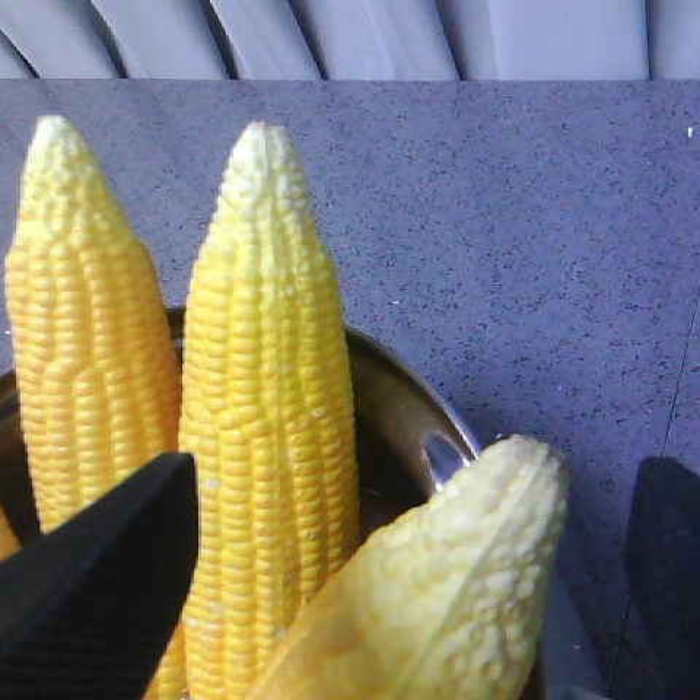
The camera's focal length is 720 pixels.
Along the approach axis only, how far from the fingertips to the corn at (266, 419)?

I'd say 6.0cm.

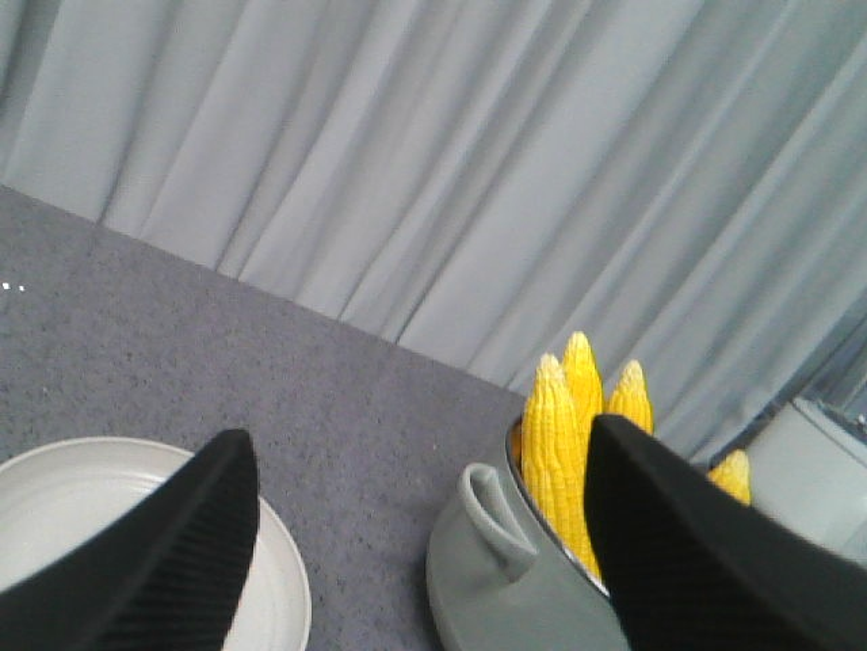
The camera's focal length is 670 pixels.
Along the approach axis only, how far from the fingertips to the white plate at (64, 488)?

I'd say 23.3cm.

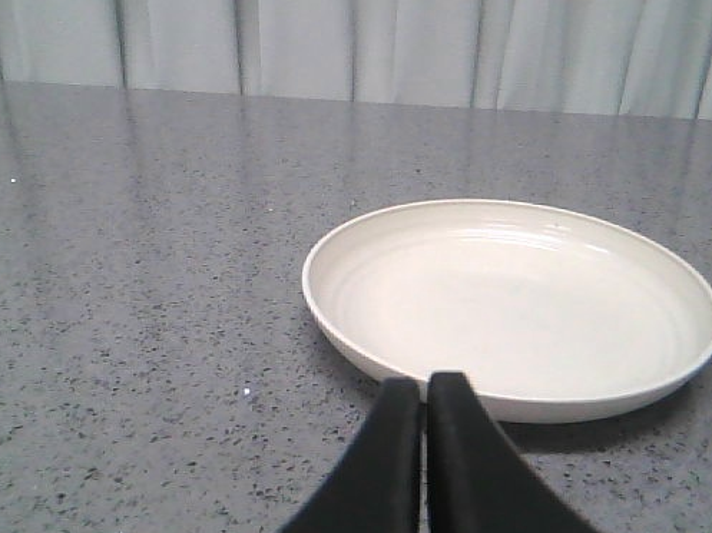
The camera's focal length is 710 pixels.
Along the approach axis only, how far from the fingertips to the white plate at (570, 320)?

I'd say 20.8cm.

